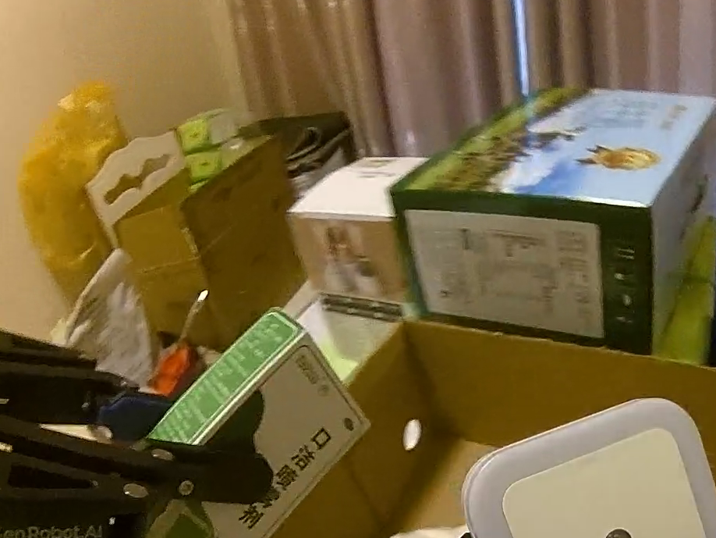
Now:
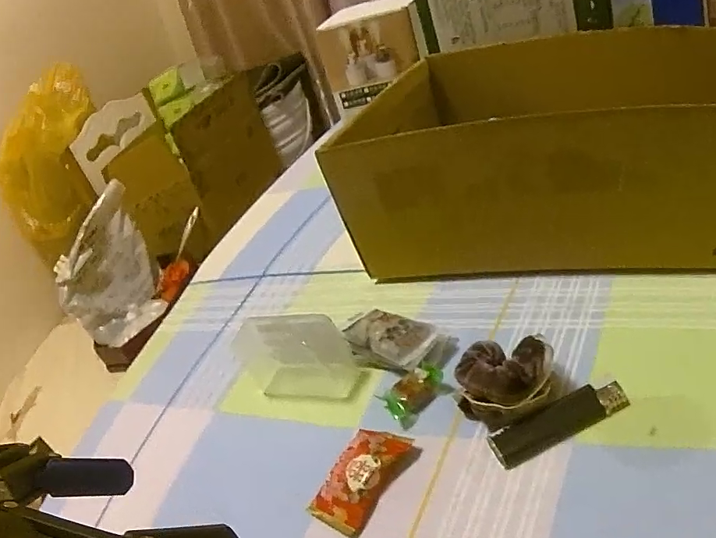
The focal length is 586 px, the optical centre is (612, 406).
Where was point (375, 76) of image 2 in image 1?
[357, 288]
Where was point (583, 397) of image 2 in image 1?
out of view
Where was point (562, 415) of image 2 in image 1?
out of view
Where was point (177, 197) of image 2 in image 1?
[185, 275]
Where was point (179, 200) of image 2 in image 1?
[188, 277]
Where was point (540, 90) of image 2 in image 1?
[542, 402]
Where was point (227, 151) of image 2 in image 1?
[245, 230]
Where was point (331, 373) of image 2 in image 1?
out of view
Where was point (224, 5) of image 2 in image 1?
[278, 41]
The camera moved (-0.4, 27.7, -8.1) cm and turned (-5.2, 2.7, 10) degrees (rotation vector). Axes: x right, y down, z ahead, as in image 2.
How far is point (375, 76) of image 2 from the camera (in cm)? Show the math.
Same point in image 1: (357, 288)
Lens distortion: too large to triangulate
Estimated depth ≈ 56.6 cm
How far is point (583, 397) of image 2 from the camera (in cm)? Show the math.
Same point in image 1: out of view, so can't triangulate
Estimated depth ≈ 33.5 cm
